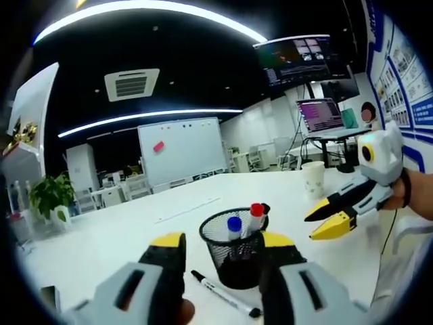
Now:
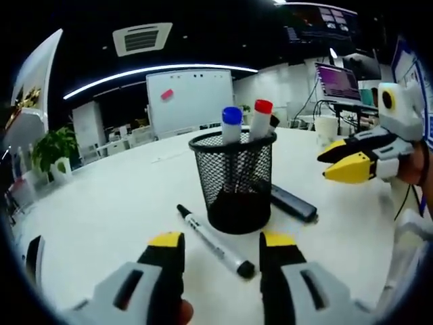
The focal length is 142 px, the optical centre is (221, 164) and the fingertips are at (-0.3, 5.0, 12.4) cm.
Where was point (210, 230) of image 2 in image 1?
[224, 289]
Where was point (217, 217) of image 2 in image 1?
[226, 277]
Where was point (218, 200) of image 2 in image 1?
[225, 264]
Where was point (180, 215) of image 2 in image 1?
[196, 279]
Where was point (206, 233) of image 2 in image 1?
[221, 292]
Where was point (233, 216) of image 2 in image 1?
[240, 278]
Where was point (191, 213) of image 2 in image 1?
[205, 277]
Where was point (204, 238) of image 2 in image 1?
[220, 296]
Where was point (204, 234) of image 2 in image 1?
[220, 293]
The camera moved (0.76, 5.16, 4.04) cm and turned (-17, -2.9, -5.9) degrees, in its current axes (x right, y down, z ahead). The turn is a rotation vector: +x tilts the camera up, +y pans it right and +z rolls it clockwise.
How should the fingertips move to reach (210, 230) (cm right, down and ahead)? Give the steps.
Match in image 1: (224, 289)
Lens distortion: too large to triangulate
Depth ≈ 15.1 cm
Right of the camera ≈ -1.3 cm
Down from the camera ≈ 7.6 cm
Offset = (right, down, depth) − fingertips = (-1.3, 7.6, 15.1) − (-0.3, 5.0, 12.4) = (-1.0, 2.6, 2.7) cm
Is that point where the fingertips would close? no
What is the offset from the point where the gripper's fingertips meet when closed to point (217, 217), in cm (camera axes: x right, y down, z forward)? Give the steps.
Match in image 1: (226, 277)
Lens distortion: too large to triangulate
Depth ≈ 14.4 cm
Right of the camera ≈ -0.5 cm
Down from the camera ≈ 5.6 cm
Offset = (right, down, depth) − fingertips = (-0.5, 5.6, 14.4) − (-0.3, 5.0, 12.4) = (-0.2, 0.6, 2.0) cm
Is that point where the fingertips would close? no
